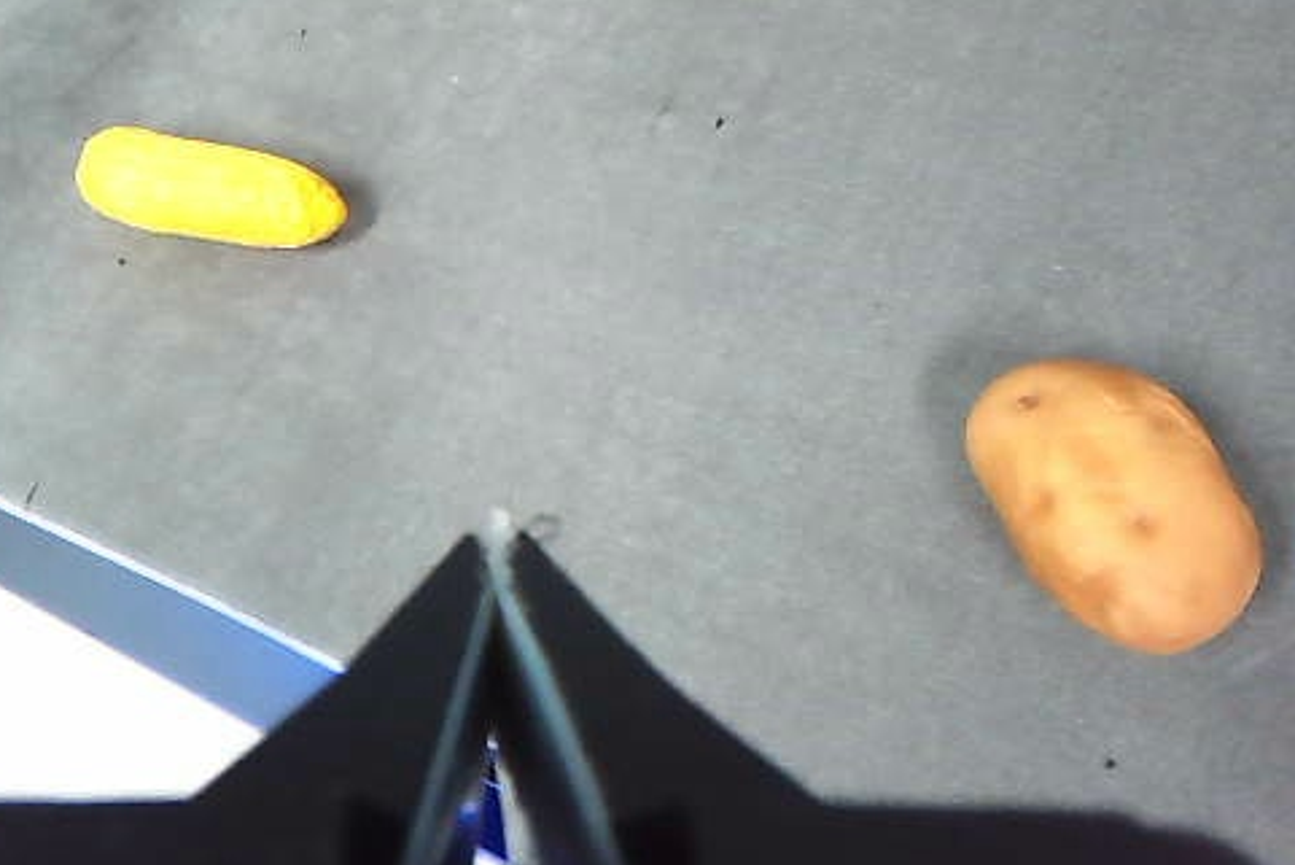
Camera stays still; the corn cob moves. Right or left to be horizontally centred?
Right.
To place the corn cob at the brown potato, would a person move it down or up in the picture?
Down.
Taking the brown potato as reference, does the corn cob lie to the right or left of it in the picture?
Left.
